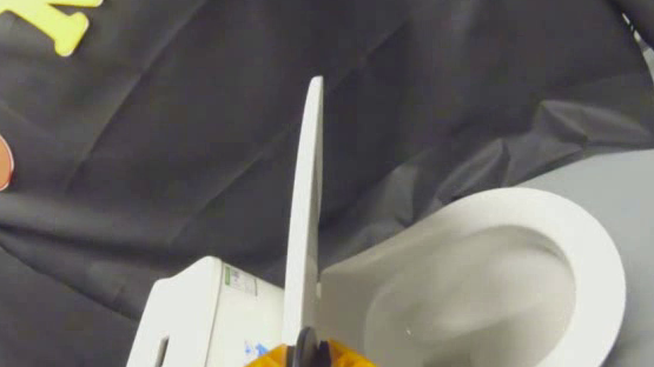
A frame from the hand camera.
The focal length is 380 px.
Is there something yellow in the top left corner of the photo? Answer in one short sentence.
Yes, there is a yellow shape in the top left corner.

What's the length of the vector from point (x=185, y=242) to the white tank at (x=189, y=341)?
82.7 cm

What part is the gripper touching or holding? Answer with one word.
Lid

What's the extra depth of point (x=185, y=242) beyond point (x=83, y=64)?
40.9 cm

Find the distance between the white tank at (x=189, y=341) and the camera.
42.8 cm

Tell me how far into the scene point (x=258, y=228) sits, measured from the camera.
120.6 cm

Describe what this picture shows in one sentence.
Orange gripper fingers are at the raised lid of a white toilet, with a black cloth behind it.

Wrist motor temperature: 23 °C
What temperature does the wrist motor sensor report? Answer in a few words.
23 °C

